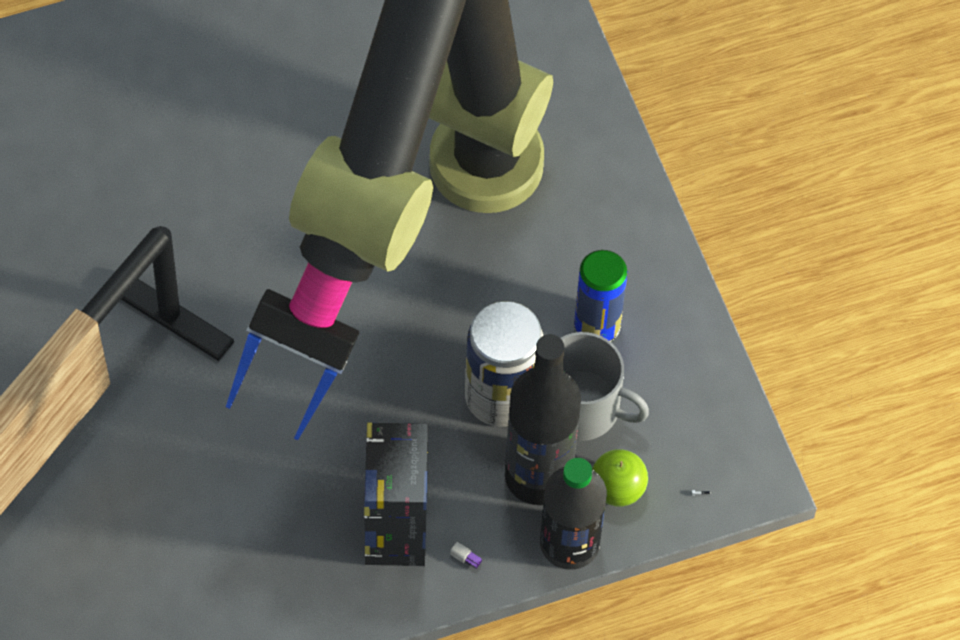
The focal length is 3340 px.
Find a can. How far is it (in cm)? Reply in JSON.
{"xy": [600, 294], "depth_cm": 369.5}
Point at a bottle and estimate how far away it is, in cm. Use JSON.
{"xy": [541, 422], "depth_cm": 353.6}
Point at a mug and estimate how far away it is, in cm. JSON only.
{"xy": [598, 383], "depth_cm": 377.5}
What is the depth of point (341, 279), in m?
3.36
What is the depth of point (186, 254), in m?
3.85
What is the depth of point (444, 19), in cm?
329.8
